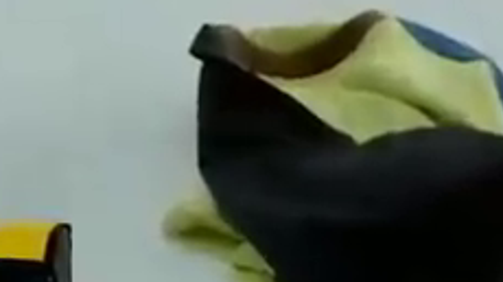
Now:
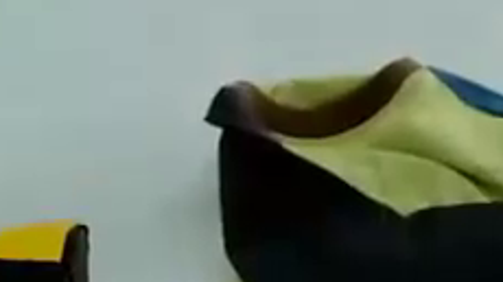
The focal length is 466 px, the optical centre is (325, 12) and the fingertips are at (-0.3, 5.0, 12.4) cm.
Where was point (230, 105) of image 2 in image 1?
[211, 39]
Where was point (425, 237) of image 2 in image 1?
[378, 157]
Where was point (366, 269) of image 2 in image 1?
[318, 180]
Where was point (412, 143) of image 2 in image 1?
[374, 82]
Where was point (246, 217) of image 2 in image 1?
[217, 136]
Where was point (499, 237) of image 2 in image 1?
[443, 155]
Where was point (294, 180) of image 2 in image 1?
[263, 104]
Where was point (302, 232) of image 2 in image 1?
[269, 153]
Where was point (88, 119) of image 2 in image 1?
[88, 67]
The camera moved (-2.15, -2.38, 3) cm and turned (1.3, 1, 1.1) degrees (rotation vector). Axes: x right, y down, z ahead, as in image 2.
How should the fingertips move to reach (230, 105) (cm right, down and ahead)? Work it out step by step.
Match in image 1: (211, 39)
Lens distortion: small
With the camera's turn undone = (211, 39) rotated by (-1.3, -1, -1.1) degrees = (203, 52)
Disparity in y = 52 - 105 = -53 px
Pixels from centre = 52 - 12 = 40 px
Depth = (focal length * move down - pixels from centre * move ahead) / disparity = (466 * (-2.38) - 40 * 3) / (-53) = (-1109.08 - 120) / (-53) = -1229.08 / (-53) = 23.2 cm
Right of the camera ~ -4.8 cm
Down from the camera ~ 4.8 cm
From the fingertips = (right, down, depth) - fingertips = (-4.8, 4.8, 23.2) - (-0.3, 5.0, 12.4) = (-4.5, -0.2, 10.8) cm
Between the fingers? no
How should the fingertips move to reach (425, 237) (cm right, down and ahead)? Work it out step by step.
Match in image 1: (378, 157)
Lens distortion: too large to triangulate
Depth ~ 17.4 cm
Right of the camera ~ 4.2 cm
Down from the camera ~ 9.3 cm
From the fingertips = (right, down, depth) - fingertips = (4.2, 9.3, 17.4) - (-0.3, 5.0, 12.4) = (4.5, 4.3, 5.0) cm
Between the fingers? no
